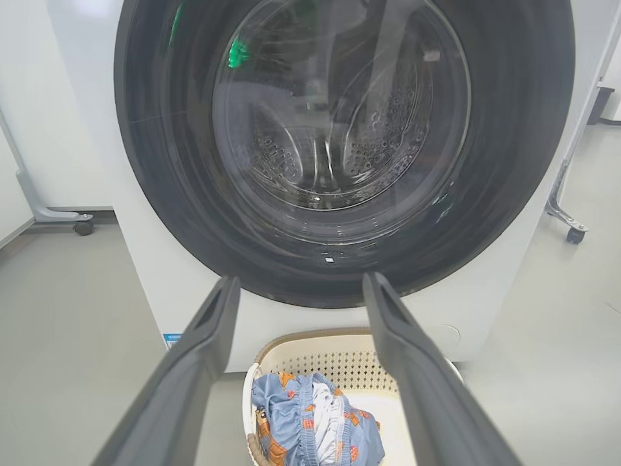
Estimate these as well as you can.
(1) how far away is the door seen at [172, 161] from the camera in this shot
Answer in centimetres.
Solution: about 35.8 cm
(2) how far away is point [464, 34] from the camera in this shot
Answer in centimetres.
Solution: about 32.0 cm
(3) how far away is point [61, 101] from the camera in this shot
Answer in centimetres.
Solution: about 89.9 cm
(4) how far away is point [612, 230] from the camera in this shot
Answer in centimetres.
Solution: about 113.4 cm
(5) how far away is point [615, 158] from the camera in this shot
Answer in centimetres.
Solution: about 194.6 cm
